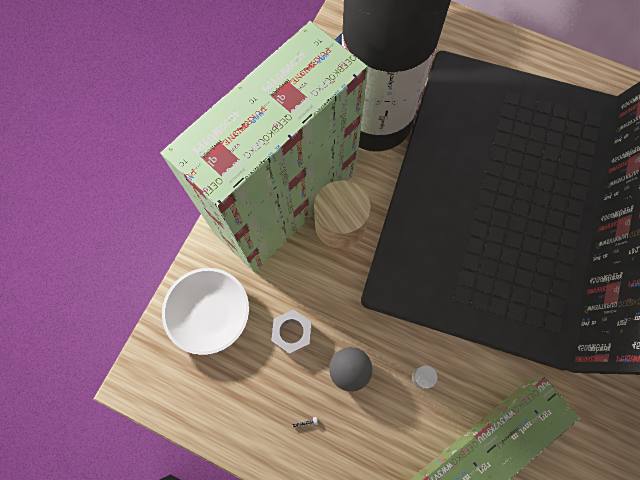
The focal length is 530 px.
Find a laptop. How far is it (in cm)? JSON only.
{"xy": [518, 218], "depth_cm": 57.6}
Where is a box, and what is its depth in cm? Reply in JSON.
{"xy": [274, 144], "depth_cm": 39.5}
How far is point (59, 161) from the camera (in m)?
1.292
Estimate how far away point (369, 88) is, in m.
0.499
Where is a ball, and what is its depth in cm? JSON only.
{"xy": [350, 369], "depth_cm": 50.2}
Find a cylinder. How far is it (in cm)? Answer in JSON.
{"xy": [424, 377], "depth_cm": 51.9}
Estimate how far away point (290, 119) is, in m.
0.401
